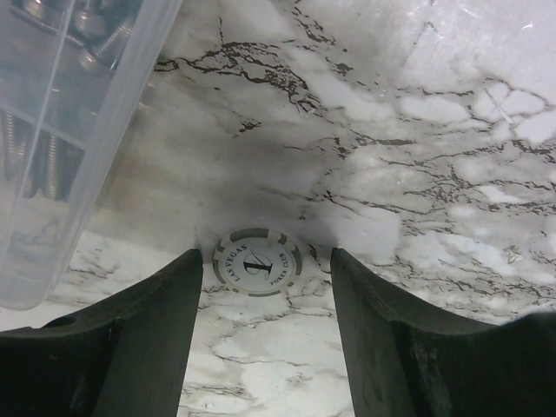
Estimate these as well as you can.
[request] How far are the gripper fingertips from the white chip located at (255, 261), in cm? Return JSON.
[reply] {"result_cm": 0.8}
